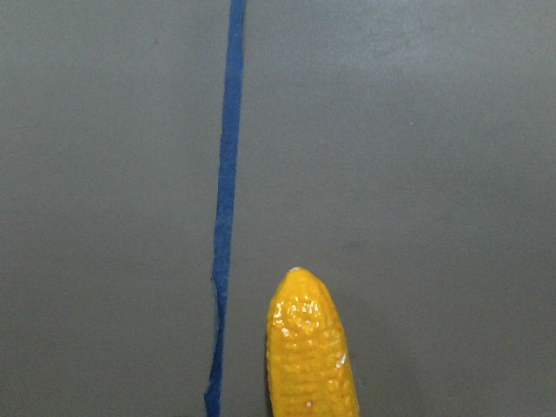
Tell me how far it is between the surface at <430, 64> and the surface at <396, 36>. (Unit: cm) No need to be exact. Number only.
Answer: 2
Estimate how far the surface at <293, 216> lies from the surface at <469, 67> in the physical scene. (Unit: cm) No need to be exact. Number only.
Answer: 12
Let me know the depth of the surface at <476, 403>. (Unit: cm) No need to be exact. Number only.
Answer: 20
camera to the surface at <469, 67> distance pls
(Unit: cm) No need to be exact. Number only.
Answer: 20
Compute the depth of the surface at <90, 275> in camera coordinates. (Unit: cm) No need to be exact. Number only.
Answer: 23
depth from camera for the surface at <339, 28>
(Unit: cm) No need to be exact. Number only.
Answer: 21
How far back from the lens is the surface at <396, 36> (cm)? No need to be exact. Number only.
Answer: 21
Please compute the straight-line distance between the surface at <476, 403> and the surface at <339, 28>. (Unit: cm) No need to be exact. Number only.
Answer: 20
